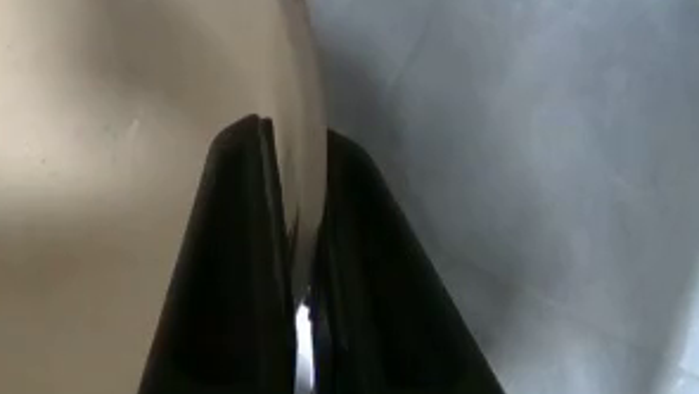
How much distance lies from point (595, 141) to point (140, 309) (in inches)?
22.65

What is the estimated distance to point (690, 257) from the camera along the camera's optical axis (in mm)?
687

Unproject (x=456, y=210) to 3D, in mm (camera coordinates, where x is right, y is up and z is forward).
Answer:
(88, -10, 688)

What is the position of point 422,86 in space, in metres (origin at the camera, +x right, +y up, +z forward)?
(0.059, 0.094, 0.674)

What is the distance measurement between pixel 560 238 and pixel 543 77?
136mm

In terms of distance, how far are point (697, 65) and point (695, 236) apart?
0.138 metres

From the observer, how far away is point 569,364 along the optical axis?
0.703 metres

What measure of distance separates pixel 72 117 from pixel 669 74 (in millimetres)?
597

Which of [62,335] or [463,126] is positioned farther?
[463,126]

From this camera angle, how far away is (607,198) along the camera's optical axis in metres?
0.682

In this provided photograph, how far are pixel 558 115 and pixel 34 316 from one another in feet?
1.872

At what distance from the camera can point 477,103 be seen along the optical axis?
67.4cm

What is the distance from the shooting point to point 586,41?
0.664 metres

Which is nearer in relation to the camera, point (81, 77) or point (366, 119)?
point (81, 77)

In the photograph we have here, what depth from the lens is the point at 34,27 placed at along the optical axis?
0.158 meters

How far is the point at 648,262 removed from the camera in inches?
27.10

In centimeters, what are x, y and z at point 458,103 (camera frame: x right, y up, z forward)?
(8.9, 8.0, 67.5)

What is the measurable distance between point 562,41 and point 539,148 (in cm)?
8.9

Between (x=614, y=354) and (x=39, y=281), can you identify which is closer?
(x=39, y=281)

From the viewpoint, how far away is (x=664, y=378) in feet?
2.302

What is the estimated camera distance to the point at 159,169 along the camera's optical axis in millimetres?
160
